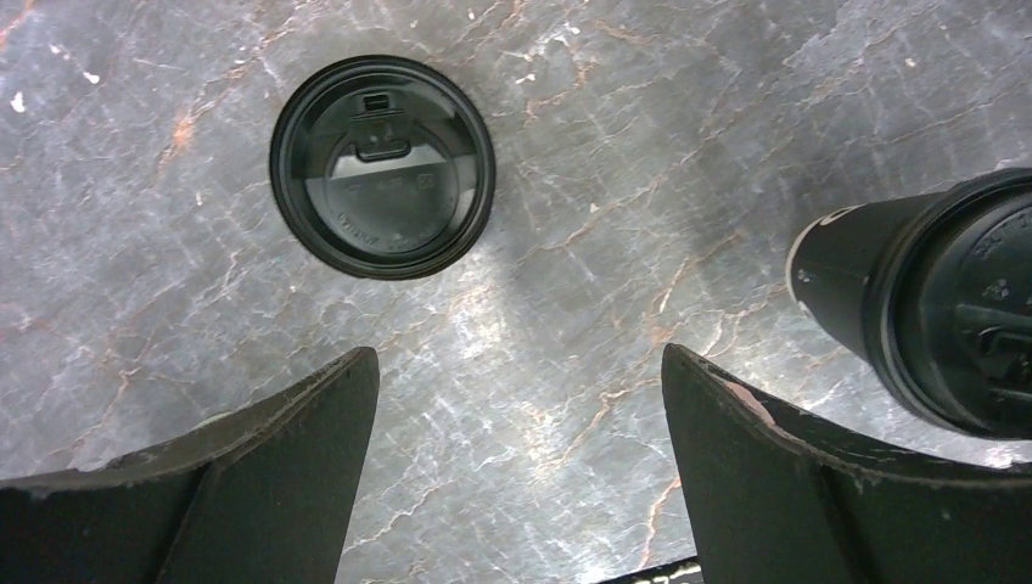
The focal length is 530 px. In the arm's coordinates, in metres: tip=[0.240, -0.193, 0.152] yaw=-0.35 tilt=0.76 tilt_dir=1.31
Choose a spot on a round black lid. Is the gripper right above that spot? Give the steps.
Round black lid: pixel (965, 285)
Where the gripper would land: (541, 296)
Error right in the picture ≈ 0.135 m
Error up in the picture ≈ 0.020 m
Picture right, in the arm's axes = (cos(yaw), sin(yaw)) = (cos(-0.35), sin(-0.35)) = (0.939, -0.343)
Picture up, in the arm's axes = (-sin(yaw), cos(yaw)) = (0.343, 0.939)
Move = error right × picture right + error up × picture up = 0.135 × (0.939, -0.343) + 0.020 × (0.343, 0.939) = (0.134, -0.028) m
New position = tip + move = (0.240, -0.193) + (0.134, -0.028) = (0.374, -0.221) m
Length of the move = √(0.134² + (-0.028)²) = 0.137 m
Lined up (within 0.02 m)? 0.137 ≥ 0.02, so no
